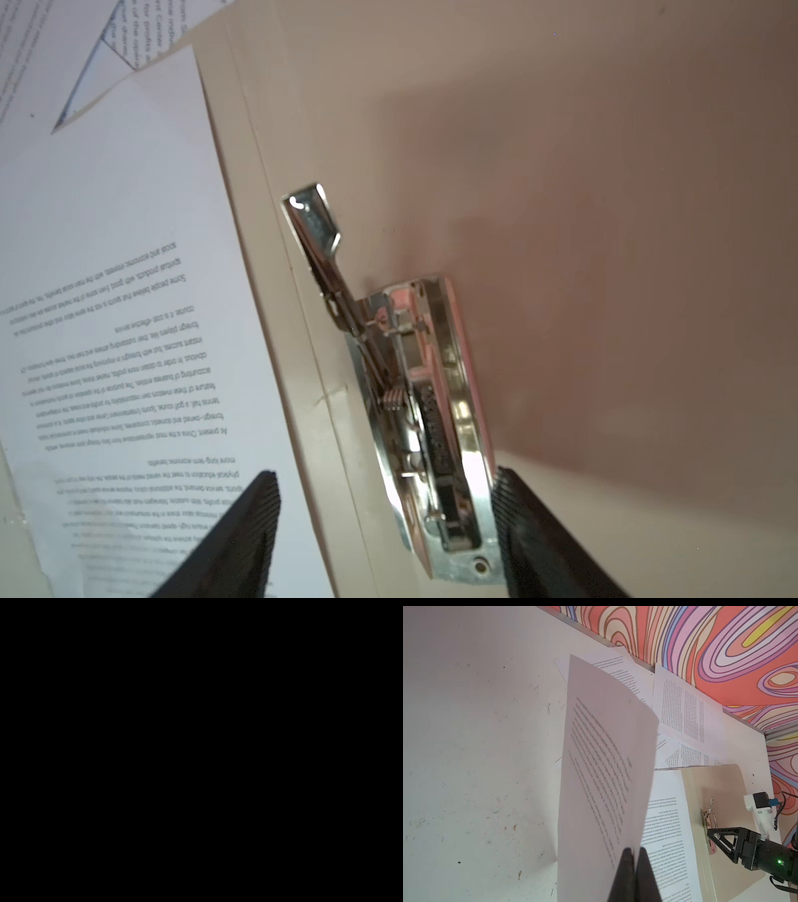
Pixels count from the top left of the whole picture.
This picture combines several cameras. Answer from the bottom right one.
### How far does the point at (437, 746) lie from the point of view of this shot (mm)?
338 mm

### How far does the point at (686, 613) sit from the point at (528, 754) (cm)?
44.7 cm

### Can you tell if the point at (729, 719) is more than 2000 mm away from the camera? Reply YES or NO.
NO

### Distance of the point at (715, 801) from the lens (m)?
0.548 m

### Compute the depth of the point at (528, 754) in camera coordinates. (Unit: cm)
38.4 cm

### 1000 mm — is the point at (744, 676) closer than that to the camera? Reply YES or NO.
YES

